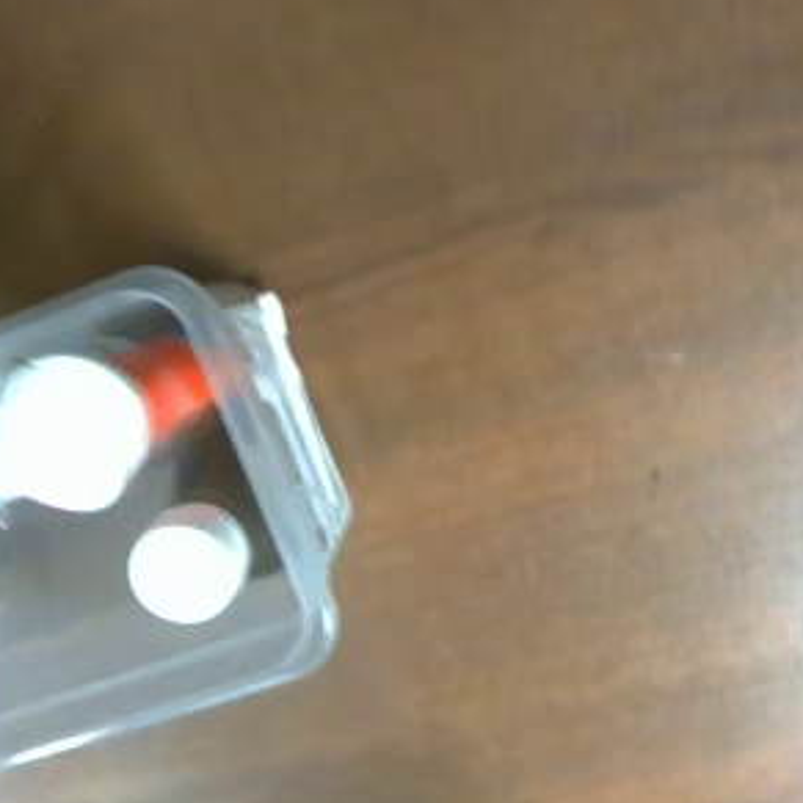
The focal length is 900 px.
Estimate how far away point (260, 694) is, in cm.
38.4
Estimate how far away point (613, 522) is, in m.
0.355
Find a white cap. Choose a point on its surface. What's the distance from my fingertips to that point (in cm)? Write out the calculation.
Where the fingertips would meet: at (404, 645), depth: about 9.5 cm
White cap: at (189, 553), depth: about 25.5 cm
Ahead = object depth - fingertip depth = 25.5 - 9.5 = 16.0 cm
Right of the fingertips: about -6.1 cm
Down from the fingertips: about 3.2 cm
Distance = sqrt(ahead^2 + right^2 + down^2) = sqrt(16.0^2 + (-6.1)^2 + 3.2^2) = 17.4 cm
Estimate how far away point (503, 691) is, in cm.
37.0
